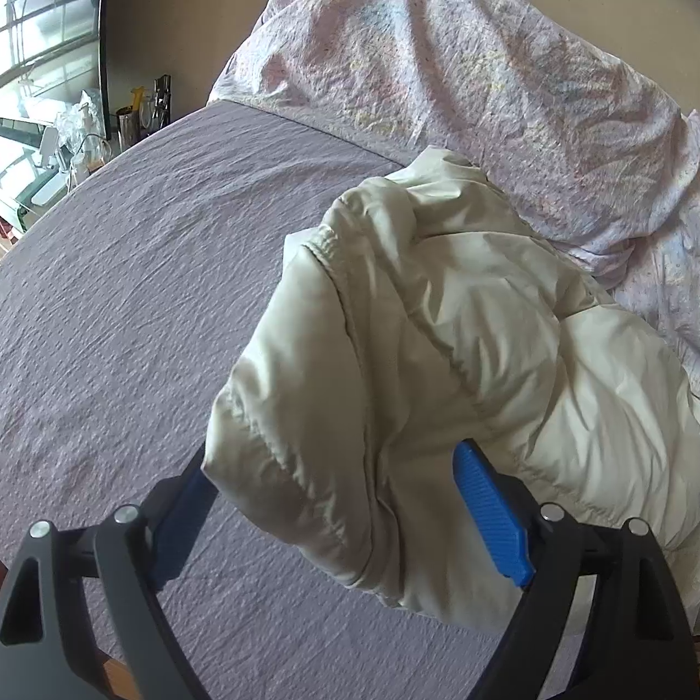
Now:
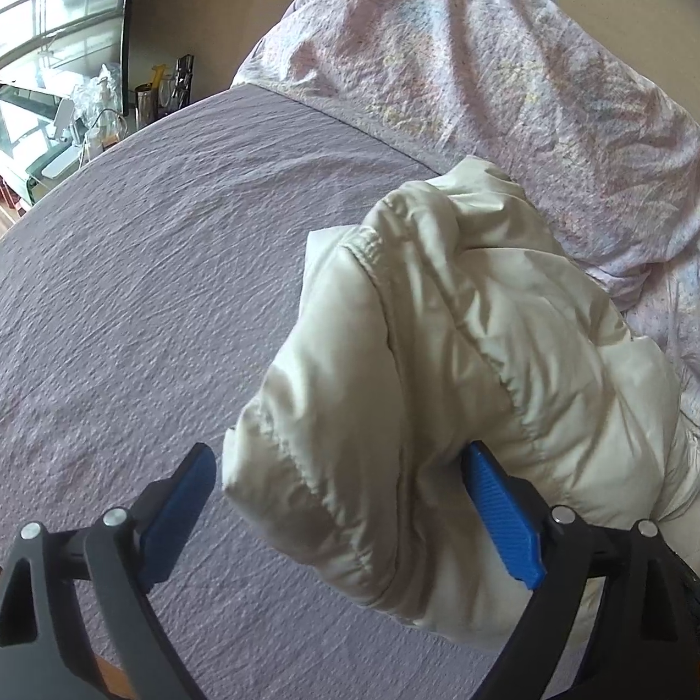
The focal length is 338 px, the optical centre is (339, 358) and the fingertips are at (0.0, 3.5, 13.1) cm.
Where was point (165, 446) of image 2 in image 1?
[161, 445]
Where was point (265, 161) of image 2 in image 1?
[241, 173]
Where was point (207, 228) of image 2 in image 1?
[190, 240]
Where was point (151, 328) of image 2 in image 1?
[142, 337]
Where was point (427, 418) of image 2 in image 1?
[385, 398]
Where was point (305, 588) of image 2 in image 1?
[301, 575]
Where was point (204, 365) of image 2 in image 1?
[193, 367]
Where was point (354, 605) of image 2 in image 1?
[352, 591]
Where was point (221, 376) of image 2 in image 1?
[209, 376]
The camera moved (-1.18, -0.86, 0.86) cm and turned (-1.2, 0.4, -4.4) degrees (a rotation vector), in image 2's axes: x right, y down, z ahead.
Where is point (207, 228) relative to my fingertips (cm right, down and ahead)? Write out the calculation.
In image 1: (190, 240)
Lens distortion: too large to triangulate
Depth by eye: about 19.8 cm
Right of the camera: about -8.6 cm
Down from the camera: about -8.5 cm
From the fingertips = (right, down, depth) - fingertips = (-8.6, -8.5, 19.8) - (0.0, 3.5, 13.1) = (-8.6, -12.0, 6.7) cm
Would closing now pinch that exact spot? no
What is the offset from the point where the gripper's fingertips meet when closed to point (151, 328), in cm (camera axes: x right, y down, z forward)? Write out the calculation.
In image 1: (142, 337)
Lens distortion: too large to triangulate
Depth by eye: about 16.5 cm
Right of the camera: about -10.3 cm
Down from the camera: about -1.7 cm
From the fingertips = (right, down, depth) - fingertips = (-10.3, -1.7, 16.5) - (0.0, 3.5, 13.1) = (-10.3, -5.2, 3.4) cm
Would closing now pinch that exact spot? no
